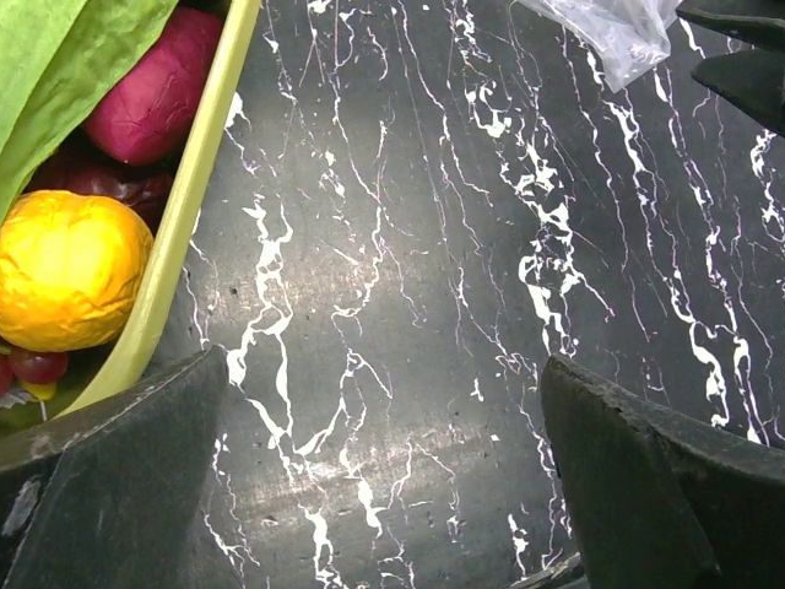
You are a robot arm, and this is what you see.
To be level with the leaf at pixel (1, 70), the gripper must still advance 0.06 m.
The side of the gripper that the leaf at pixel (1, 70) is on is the left.
